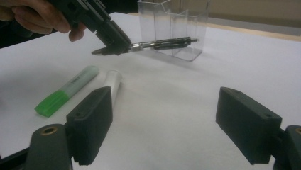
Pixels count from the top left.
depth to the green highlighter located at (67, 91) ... 237 mm.
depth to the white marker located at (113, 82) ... 232 mm.
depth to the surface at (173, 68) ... 289 mm.
